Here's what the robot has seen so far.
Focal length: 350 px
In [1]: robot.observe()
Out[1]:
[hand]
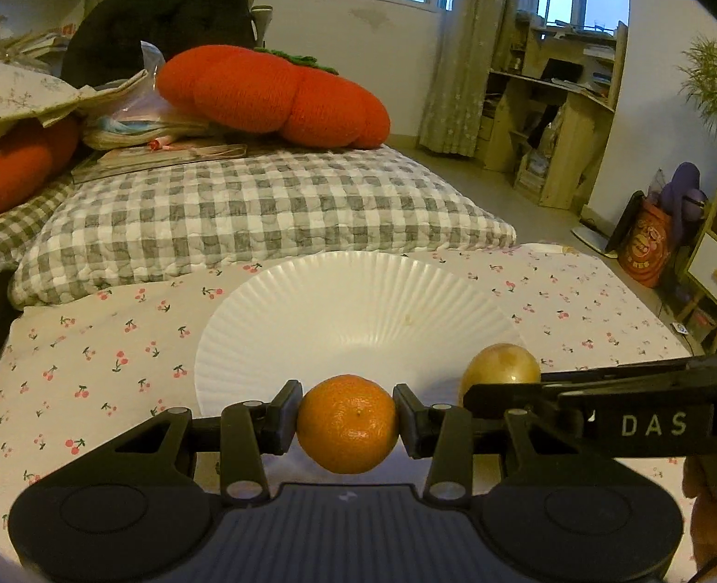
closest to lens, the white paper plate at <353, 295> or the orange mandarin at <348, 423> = the orange mandarin
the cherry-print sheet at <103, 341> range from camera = 0.221 m
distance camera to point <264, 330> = 0.221 m
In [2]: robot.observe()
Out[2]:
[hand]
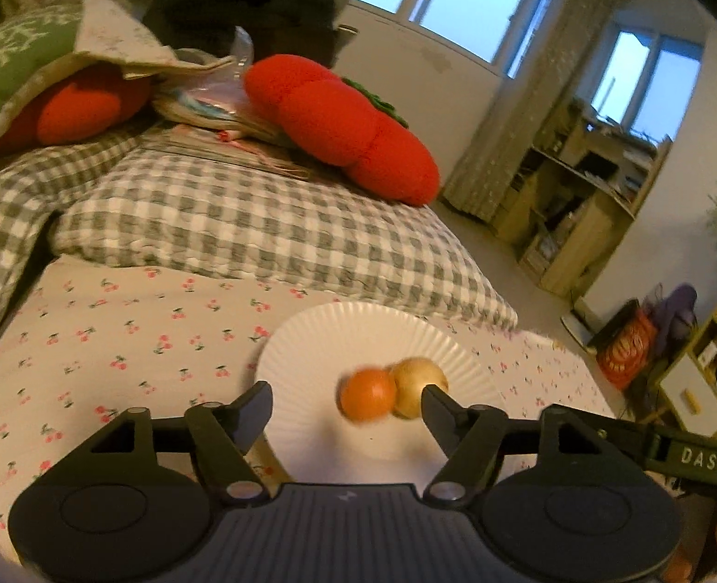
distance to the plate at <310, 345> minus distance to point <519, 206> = -1.869 m
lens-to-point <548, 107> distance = 1.838 m
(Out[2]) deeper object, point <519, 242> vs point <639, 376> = point <519, 242>
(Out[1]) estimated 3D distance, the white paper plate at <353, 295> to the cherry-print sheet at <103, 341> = 0.209 m
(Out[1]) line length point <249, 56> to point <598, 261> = 0.587 m
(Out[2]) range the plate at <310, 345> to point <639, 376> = 1.703 m
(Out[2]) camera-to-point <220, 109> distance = 0.449 m
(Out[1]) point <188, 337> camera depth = 0.241 m
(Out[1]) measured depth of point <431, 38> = 1.806 m
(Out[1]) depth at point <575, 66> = 1.492 m
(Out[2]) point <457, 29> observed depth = 1.741 m
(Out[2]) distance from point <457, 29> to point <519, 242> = 1.563 m
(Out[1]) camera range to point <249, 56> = 0.357 m
